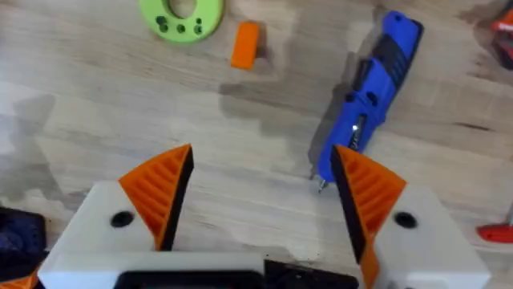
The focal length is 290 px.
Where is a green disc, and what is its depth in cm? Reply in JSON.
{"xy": [187, 30], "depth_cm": 32.0}
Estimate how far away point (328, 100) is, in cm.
36.8
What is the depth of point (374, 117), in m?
0.332
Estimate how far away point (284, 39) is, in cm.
34.1
